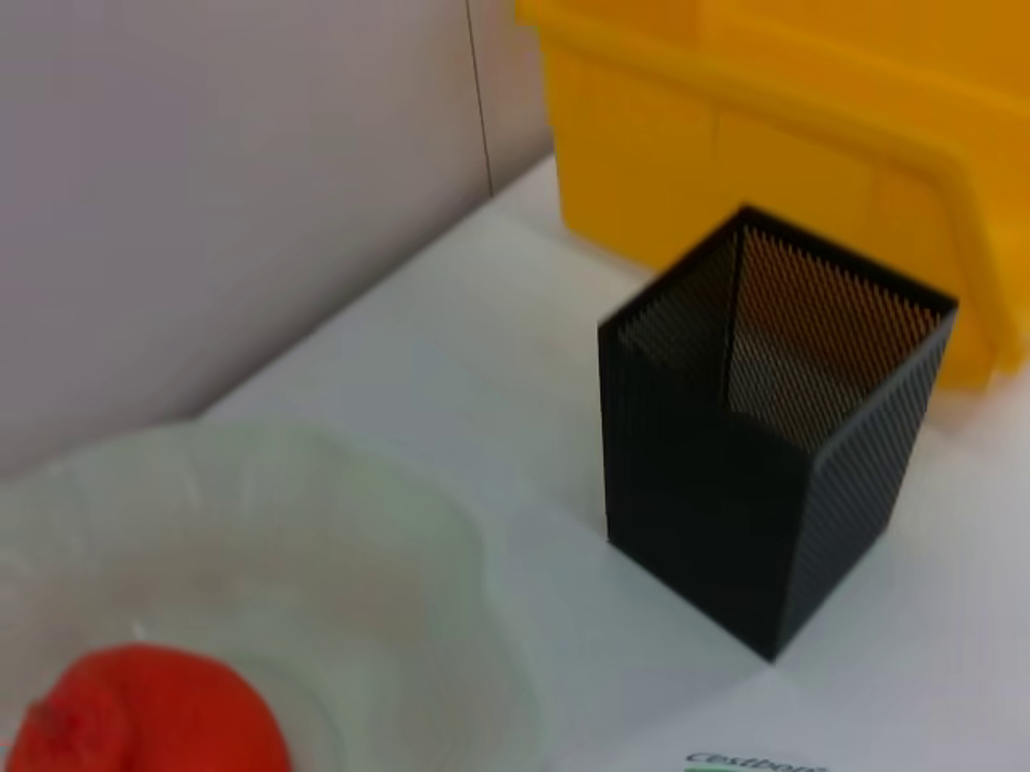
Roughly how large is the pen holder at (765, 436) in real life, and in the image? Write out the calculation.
Physical size ≈ 12.6 cm
Edges: (669, 586), (827, 241)
Apparent size = sqrt((827 - 669)^2 + (586 - 241)^2) = 379 px
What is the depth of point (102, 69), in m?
0.332
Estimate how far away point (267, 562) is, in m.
0.347
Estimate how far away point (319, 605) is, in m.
0.343
